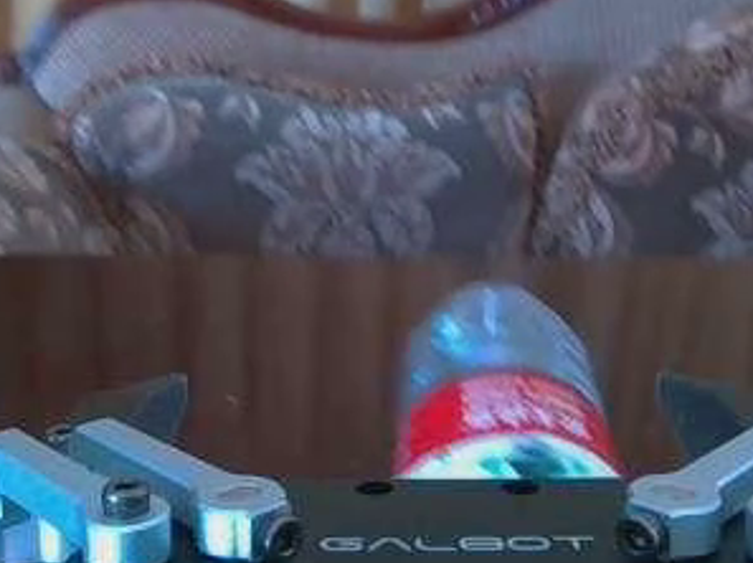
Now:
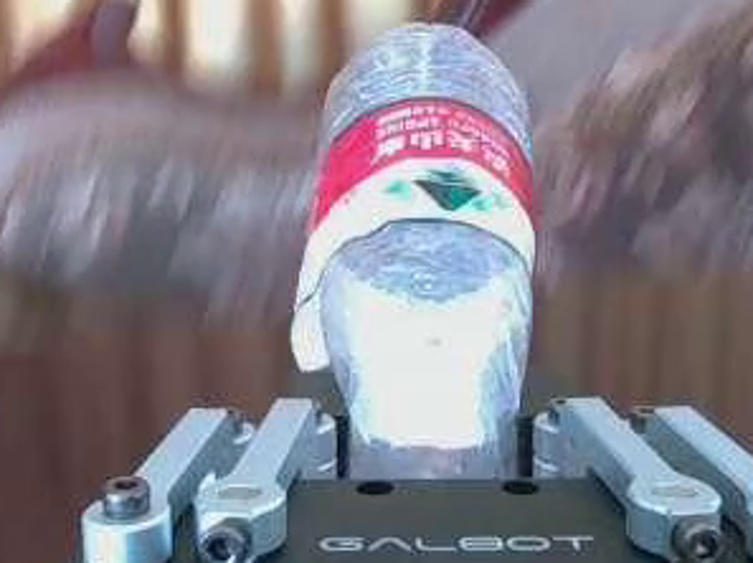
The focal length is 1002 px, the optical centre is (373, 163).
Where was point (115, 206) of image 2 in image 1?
[190, 114]
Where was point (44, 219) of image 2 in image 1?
[121, 118]
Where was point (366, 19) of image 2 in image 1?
out of view
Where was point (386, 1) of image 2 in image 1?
out of view
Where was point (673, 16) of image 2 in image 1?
out of view
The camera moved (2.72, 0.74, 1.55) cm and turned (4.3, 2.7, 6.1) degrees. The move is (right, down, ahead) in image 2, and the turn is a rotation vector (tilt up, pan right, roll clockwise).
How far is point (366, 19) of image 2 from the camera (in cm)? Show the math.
In image 1: out of view, so can't triangulate
Estimated depth ≈ 218.1 cm
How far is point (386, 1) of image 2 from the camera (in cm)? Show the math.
In image 1: out of view, so can't triangulate
Estimated depth ≈ 218.3 cm
